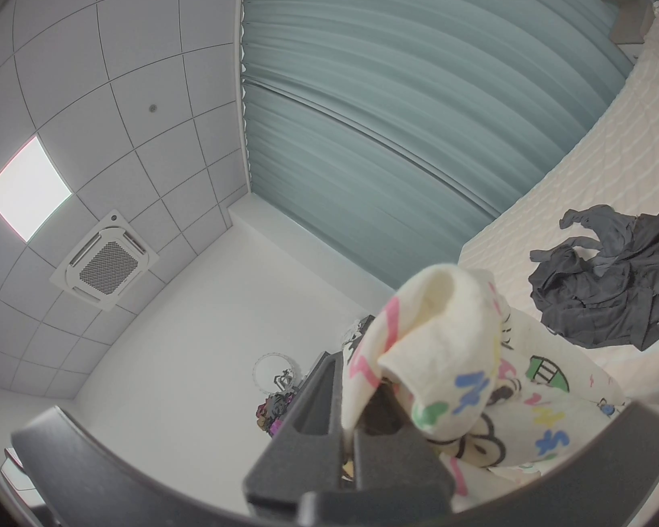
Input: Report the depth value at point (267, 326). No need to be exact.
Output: About 2.5 m.
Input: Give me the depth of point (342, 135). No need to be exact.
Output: About 1.4 m.
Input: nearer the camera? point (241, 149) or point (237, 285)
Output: Point (241, 149).
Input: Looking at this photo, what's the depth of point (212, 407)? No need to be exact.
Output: About 2.0 m.
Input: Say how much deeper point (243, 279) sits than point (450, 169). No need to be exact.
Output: About 1.5 m.
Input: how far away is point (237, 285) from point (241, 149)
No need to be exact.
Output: About 1.7 m.
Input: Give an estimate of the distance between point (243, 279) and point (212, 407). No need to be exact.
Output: About 1.6 m.
